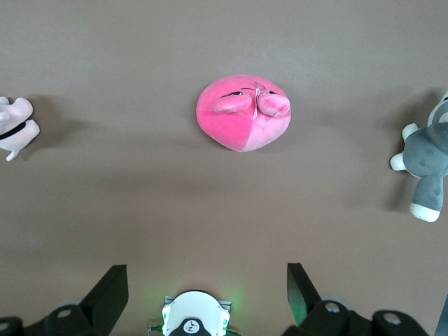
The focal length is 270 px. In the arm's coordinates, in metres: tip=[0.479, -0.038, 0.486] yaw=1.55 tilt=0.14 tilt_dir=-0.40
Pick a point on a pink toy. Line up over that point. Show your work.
Pink toy: at (242, 112)
Where the gripper would land: (229, 143)
Offset right in the image ~ 0.027 m
Offset up in the image ~ 0.079 m
Image right, in the arm's axes = (cos(yaw), sin(yaw)) = (cos(1.55), sin(1.55)) = (0.021, 1.000)
Image up, in the arm's axes = (-sin(yaw), cos(yaw)) = (-1.000, 0.021)
Move = offset right * image right + offset up * image up = 0.027 * (0.021, 1.000) + 0.079 * (-1.000, 0.021) = (-0.078, 0.029) m
New position = tip + move = (0.479, -0.038) + (-0.078, 0.029) = (0.401, -0.009) m
Length of the move = sqrt((-0.078)**2 + 0.029**2) = 0.083 m
Lined up already (within 0.02 m)? 0.083 >= 0.02, so no
